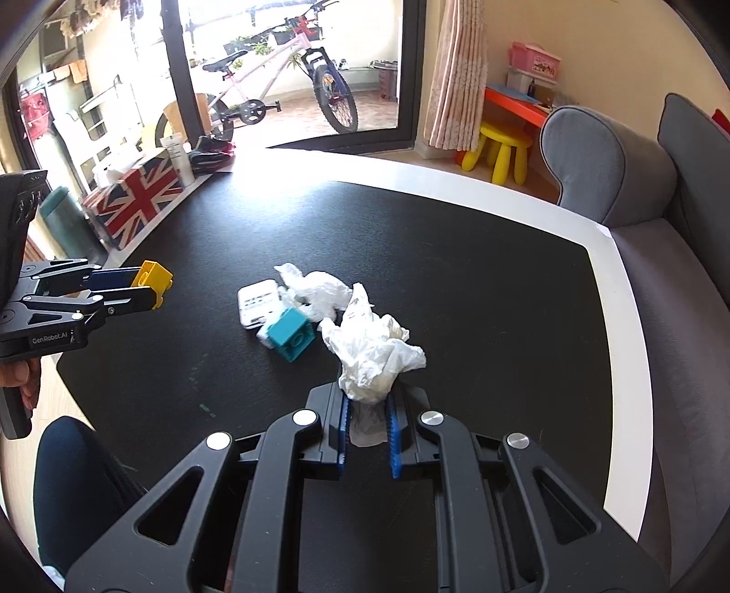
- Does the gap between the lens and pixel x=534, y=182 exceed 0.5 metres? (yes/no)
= Yes.
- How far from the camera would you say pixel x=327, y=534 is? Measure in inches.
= 5.5
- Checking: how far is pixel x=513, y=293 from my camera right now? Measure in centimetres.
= 26.4
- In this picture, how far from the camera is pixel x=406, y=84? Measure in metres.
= 1.116
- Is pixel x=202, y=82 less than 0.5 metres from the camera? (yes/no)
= No.
